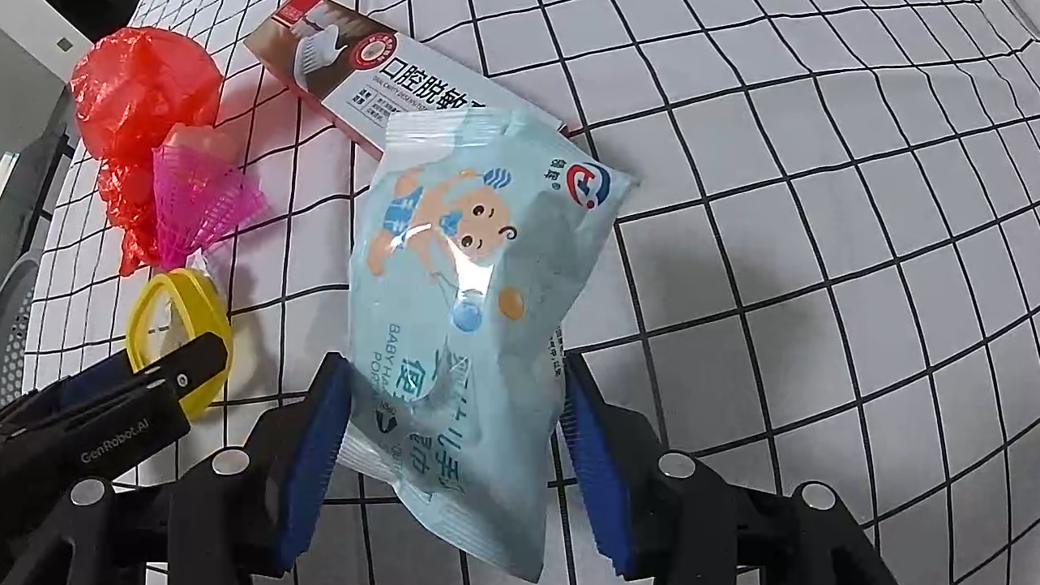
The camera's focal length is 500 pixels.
need width of the light blue baby wipes packet
Roughly is fine. Reply in plain English.
5 centimetres wide.

Looking at this photo, what's the depth of the light blue baby wipes packet? Roughly is fine. Reply in plain English.
Estimated at 10 centimetres.

